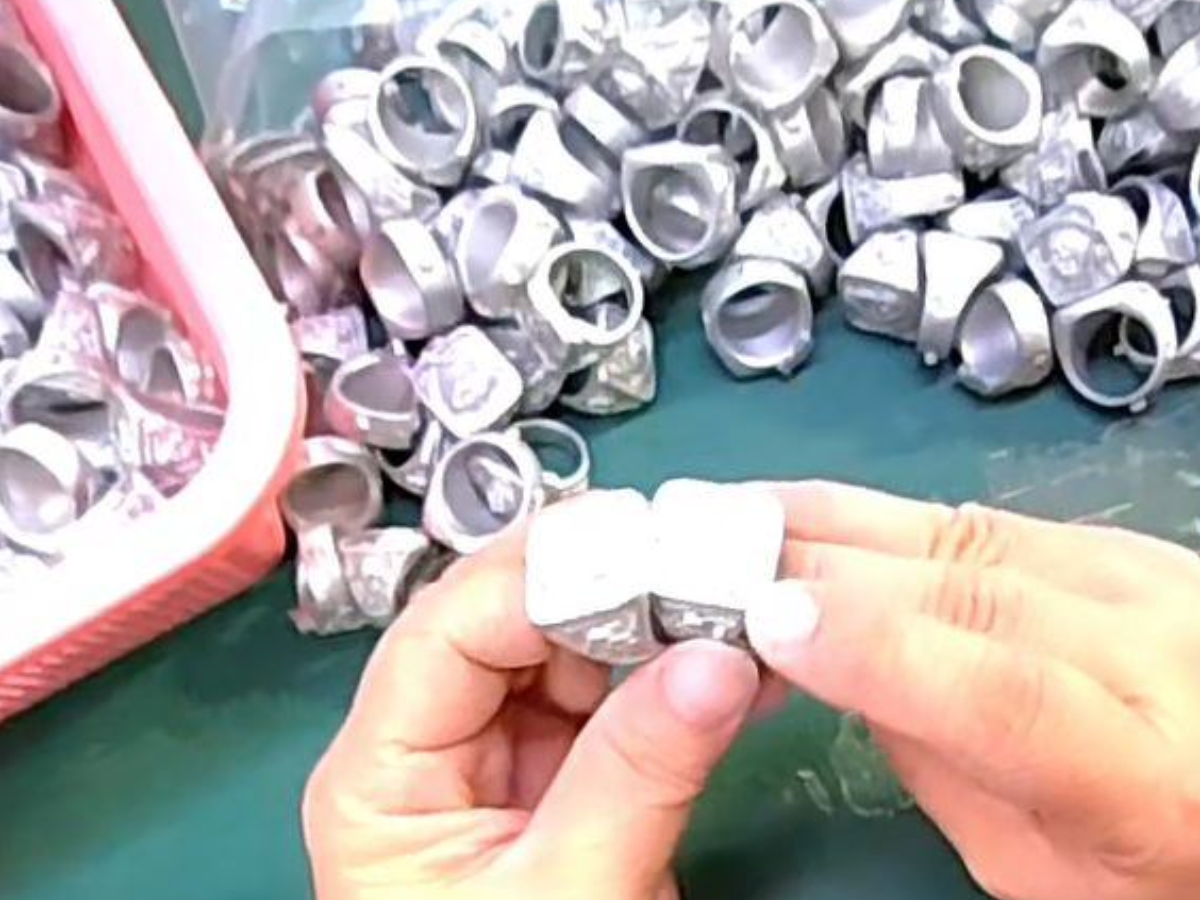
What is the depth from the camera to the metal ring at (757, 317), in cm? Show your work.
Edges: (756, 256), (756, 378)
True span across the line of sight ≈ 3.0 cm
Apparent span = 378 − 256 = 122 px
Focal length ≈ 1390 px
Depth = focal length × true span / apparent span = 1390 × 3.0 / 122 = 34.2 cm
